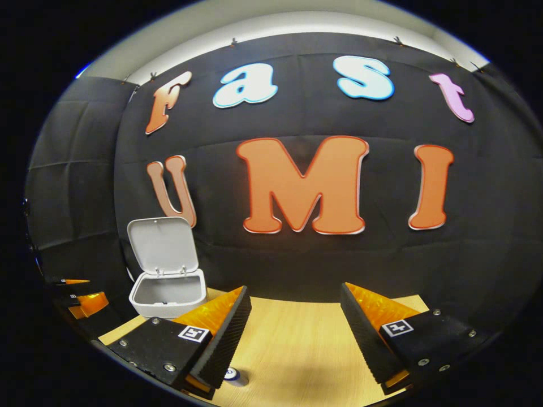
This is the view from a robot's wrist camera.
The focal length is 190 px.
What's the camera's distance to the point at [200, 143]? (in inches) 24 in
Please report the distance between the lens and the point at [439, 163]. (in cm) 40 cm
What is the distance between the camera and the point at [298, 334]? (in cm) 49 cm
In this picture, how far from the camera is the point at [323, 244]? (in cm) 56 cm
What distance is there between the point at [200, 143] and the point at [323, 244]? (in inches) 23 in
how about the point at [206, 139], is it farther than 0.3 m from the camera yep
